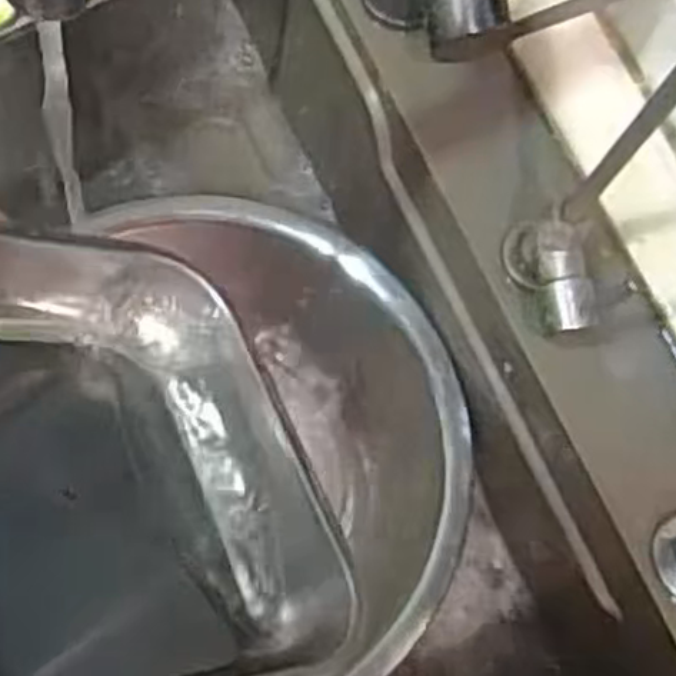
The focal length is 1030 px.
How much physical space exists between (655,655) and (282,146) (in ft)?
1.43

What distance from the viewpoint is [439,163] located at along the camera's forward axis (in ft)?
1.81

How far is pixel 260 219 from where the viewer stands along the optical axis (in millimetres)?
679

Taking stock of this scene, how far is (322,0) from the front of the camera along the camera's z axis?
0.61 meters

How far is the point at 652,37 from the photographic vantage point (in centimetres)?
54.2

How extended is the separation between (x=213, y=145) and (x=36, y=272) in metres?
0.39

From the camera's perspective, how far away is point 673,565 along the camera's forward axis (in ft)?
1.65

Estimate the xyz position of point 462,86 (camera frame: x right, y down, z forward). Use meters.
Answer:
(0.069, -0.141, 0.581)

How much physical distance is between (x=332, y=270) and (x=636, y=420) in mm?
224

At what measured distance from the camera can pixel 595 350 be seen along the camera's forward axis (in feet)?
1.76

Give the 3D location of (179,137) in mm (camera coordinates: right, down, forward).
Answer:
(-121, -151, 773)

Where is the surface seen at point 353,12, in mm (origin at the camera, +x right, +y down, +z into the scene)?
(8, -186, 591)

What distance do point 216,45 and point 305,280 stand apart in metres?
0.24

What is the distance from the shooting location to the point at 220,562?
0.39 metres

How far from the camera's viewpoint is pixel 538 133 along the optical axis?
56.8 cm

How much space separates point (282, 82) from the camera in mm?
811
